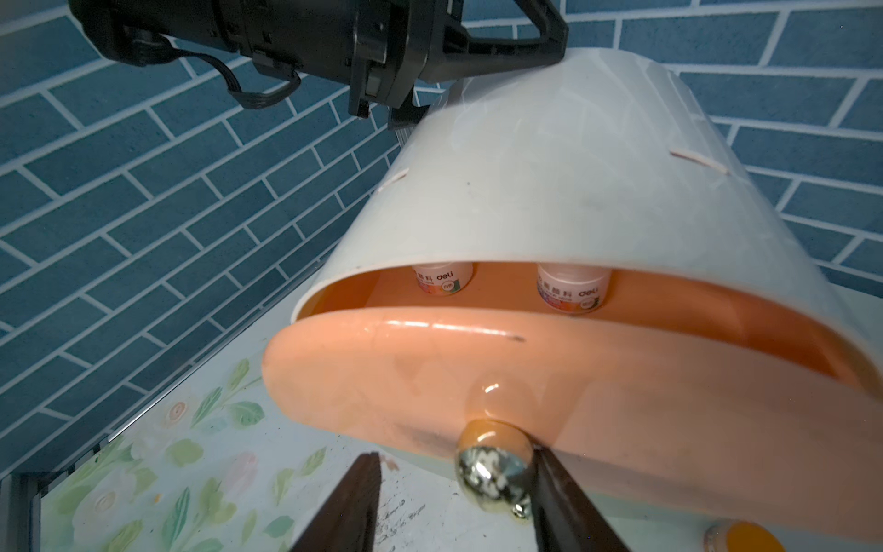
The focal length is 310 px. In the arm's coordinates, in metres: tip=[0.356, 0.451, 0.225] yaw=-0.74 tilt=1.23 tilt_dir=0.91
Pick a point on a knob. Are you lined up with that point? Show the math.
Knob: at (495, 470)
Going straight down, the gripper lands at: (503, 550)
Error right in the image ~ 0.016 m (measured parallel to the ground, though from here the point appears left of the landing spot)
Error up in the image ~ -0.006 m (measured parallel to the ground, though from here the point appears above the landing spot)
Image right, in the arm's axes = (cos(yaw), sin(yaw)) = (cos(-0.74), sin(-0.74)) = (0.738, -0.674)
Image up, in the arm's axes = (-sin(yaw), cos(yaw)) = (0.674, 0.738)
Move = error right * image right + error up * image up = 0.016 * (0.738, -0.674) + (-0.006) * (0.674, 0.738) = (0.008, -0.015) m
Target = tip + move = (0.356, 0.451) + (0.008, -0.015) = (0.364, 0.436) m
Length of the move = sqrt(0.008**2 + (-0.015)**2) = 0.017 m
Lined up (within 0.02 m)? 0.017 < 0.02, so yes
